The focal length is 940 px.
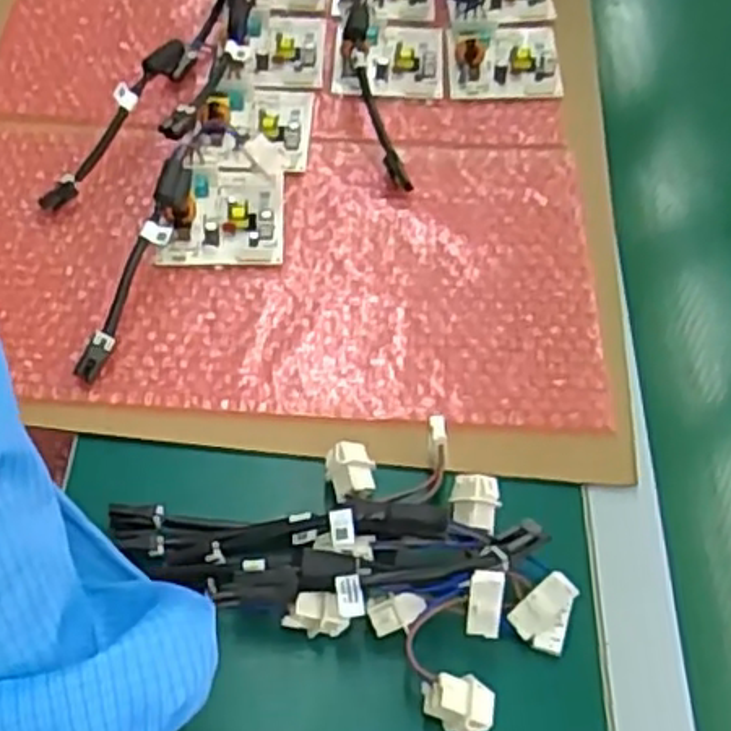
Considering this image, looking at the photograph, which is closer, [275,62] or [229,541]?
[229,541]

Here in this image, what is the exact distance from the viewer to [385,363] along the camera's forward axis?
0.587 metres

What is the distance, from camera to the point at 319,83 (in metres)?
0.755

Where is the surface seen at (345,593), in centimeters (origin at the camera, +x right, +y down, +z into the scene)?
(-1.0, 11.3, 45.7)

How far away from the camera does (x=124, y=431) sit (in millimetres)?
544

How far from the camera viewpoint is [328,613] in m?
0.463

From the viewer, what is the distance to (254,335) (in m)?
0.593

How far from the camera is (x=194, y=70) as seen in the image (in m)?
0.737

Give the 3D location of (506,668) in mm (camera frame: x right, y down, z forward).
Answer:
(72, 154, 475)

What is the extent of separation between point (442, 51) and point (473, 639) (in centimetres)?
49.3

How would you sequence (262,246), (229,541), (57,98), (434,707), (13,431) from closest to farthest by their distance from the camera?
(13,431) → (434,707) → (229,541) → (262,246) → (57,98)

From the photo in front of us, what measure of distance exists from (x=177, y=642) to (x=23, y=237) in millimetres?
388

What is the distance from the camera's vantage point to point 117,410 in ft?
1.797

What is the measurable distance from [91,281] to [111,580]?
0.268 metres

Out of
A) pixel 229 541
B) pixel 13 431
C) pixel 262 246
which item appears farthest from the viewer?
pixel 262 246

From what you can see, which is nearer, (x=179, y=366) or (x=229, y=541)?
(x=229, y=541)

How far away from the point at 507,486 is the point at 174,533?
0.632 feet

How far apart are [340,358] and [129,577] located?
0.234m

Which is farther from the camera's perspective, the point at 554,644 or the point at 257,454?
the point at 257,454

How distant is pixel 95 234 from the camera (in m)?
0.632

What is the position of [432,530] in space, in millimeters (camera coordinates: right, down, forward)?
(35, 86, 487)

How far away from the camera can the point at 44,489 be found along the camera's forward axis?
321 mm

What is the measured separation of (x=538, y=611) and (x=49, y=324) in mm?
341
